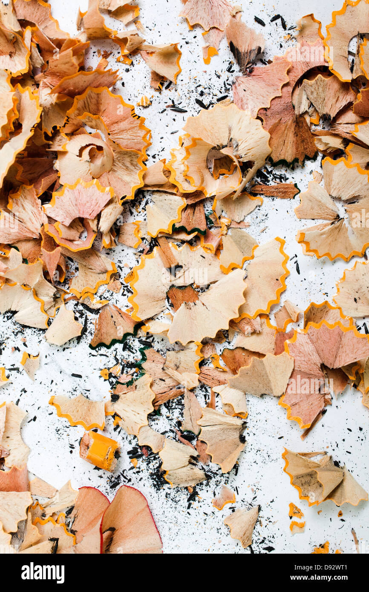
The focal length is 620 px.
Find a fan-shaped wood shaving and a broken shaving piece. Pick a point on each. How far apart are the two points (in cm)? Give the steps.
Fan-shaped wood shaving: pixel (264, 375), depth ≈ 13.0 cm
Broken shaving piece: pixel (265, 279), depth ≈ 13.1 cm
Gap in the image plane ≈ 2.0 cm
Depth gap = 13.1 − 13.0 = 0.1 cm
Distance = √(gap in the image plane² + depth gap²) = √(2.0² + 0.1²) = 2.0 cm
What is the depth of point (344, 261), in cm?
13.4
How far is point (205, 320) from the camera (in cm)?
13.0
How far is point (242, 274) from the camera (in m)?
0.130
